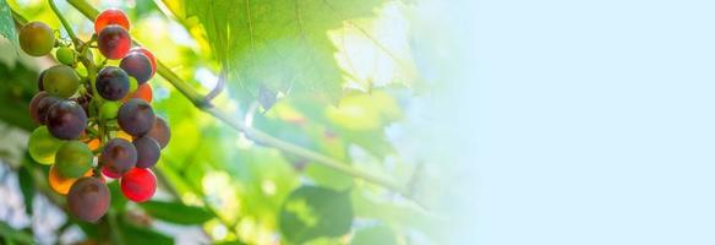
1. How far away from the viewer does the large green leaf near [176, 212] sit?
87.7 centimeters
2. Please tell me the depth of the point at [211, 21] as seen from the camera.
64.5 centimeters
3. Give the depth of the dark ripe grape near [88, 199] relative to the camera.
56.4 centimeters
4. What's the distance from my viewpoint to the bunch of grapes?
58.6 centimeters
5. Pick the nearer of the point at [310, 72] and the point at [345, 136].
The point at [310, 72]
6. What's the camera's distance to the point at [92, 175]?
58.5 centimeters
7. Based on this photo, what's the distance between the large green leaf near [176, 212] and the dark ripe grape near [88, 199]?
31.4 centimeters
